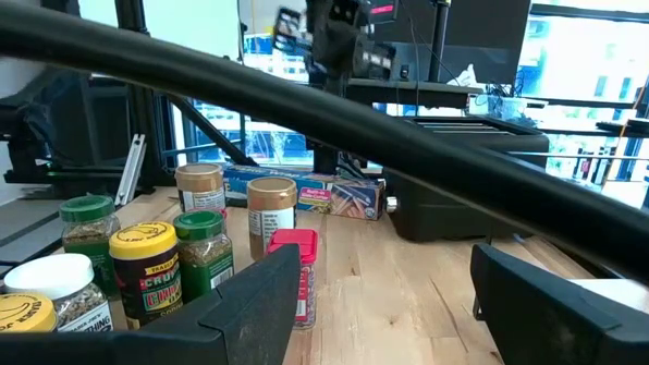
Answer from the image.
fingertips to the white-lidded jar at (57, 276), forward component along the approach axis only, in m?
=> 0.103
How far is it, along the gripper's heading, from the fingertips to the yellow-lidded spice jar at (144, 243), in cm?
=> 14.9
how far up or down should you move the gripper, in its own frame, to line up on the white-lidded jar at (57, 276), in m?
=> 0.074 down
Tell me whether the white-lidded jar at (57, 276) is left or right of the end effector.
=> left
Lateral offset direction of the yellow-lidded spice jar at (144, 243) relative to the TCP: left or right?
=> left
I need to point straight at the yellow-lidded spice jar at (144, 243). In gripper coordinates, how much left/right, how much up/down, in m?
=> 0.176 to the left and 0.074 down
